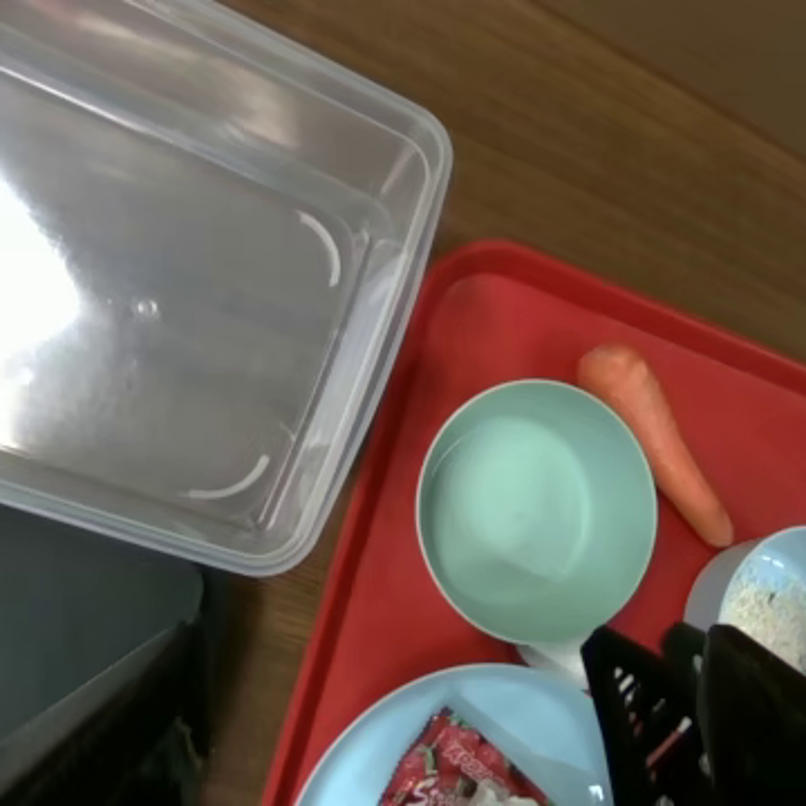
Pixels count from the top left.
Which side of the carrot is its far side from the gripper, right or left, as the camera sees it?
Right.
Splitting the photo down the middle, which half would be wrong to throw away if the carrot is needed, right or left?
Right.
